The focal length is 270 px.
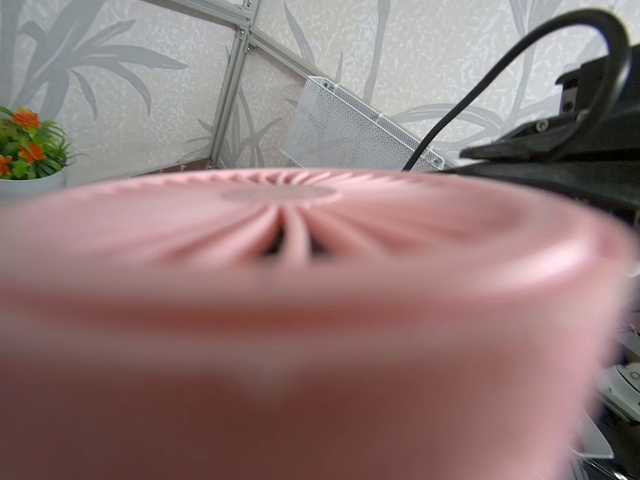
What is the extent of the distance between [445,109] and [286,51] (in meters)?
0.410

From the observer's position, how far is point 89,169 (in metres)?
0.558

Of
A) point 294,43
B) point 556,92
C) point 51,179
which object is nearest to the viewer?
point 51,179

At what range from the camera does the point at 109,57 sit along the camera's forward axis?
1.570 feet

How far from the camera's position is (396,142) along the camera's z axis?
662mm

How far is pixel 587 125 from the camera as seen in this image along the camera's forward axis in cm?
13.3

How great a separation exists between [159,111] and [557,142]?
76.6cm

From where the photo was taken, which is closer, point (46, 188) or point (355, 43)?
point (46, 188)

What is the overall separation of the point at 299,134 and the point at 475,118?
0.410 metres

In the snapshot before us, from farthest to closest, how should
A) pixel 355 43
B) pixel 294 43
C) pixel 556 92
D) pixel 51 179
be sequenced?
pixel 294 43
pixel 355 43
pixel 556 92
pixel 51 179

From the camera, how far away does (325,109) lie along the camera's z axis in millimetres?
690

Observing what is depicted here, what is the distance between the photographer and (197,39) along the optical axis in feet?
2.007

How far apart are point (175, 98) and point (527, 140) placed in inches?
29.90

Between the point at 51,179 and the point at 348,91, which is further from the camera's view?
the point at 348,91

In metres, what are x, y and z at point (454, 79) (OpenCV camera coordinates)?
(0.283, -0.320, 0.599)

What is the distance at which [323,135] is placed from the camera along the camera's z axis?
28.87 inches

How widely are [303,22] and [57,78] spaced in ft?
1.748

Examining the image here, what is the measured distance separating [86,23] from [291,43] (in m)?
0.439

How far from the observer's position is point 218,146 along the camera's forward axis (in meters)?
0.869

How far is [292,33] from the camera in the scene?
2.230ft

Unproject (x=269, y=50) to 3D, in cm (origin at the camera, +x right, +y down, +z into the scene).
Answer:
(-13.5, -46.3, 69.0)

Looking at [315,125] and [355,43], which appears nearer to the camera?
[355,43]

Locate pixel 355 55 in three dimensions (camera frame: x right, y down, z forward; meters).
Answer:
(0.082, -0.412, 0.650)
